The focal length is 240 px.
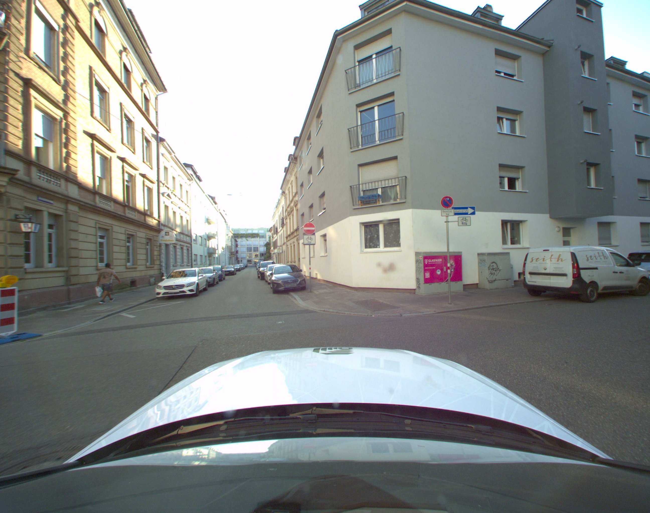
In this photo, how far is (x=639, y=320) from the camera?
520 cm

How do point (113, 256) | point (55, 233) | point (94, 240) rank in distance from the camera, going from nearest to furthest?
1. point (55, 233)
2. point (94, 240)
3. point (113, 256)

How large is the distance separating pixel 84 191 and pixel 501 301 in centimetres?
1813

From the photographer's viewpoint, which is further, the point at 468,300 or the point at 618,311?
the point at 468,300

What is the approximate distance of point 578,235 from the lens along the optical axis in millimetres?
12972

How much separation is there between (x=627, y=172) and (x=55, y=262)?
29723 millimetres

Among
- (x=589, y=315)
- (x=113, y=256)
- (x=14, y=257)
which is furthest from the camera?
(x=113, y=256)

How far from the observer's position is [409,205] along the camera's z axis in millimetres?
9911

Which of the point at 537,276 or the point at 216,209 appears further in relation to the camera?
the point at 216,209

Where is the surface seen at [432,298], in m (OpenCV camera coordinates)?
(3.73, 1.56, 8.84)

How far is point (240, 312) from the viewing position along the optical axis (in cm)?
793

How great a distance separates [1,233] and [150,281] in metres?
11.2

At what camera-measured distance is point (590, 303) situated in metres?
7.42

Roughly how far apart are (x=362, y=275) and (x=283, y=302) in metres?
3.63

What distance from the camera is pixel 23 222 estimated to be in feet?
26.8

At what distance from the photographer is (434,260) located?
31.7ft

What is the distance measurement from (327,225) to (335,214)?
149 cm

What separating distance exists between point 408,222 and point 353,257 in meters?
2.83

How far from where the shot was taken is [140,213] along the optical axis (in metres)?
16.9

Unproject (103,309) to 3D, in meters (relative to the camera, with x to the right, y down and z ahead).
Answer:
(-8.78, 2.08, 9.45)

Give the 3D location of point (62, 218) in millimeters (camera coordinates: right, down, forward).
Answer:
(-11117, -1496, 10136)

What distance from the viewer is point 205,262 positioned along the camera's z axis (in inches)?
1581

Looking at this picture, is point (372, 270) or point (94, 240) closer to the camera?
point (372, 270)
